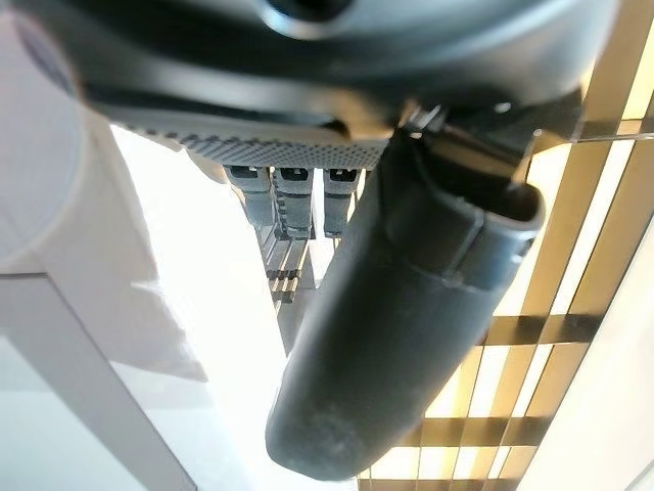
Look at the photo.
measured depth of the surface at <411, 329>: 5.5cm
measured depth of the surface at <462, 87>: 4.6cm
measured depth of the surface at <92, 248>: 10.8cm
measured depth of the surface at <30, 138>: 8.4cm
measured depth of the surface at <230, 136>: 6.2cm
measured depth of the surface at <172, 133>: 6.1cm
